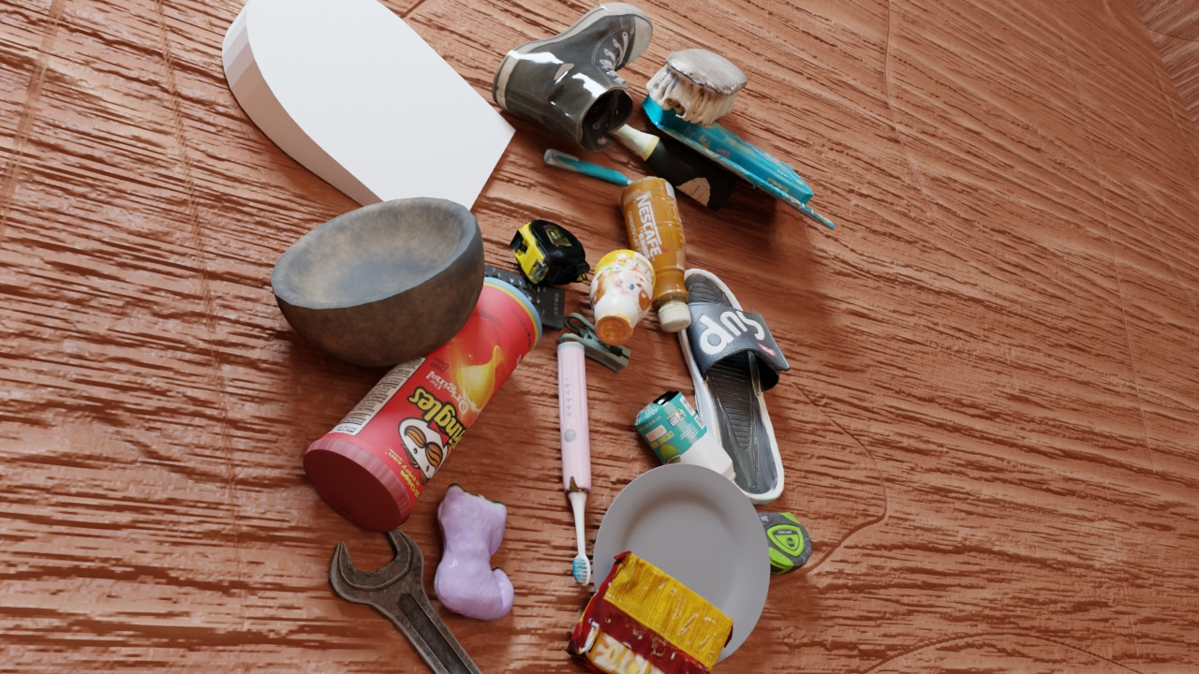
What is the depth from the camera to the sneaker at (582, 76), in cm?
93.5
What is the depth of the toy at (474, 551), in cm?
67.0
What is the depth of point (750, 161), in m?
0.995
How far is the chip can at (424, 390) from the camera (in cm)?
68.0
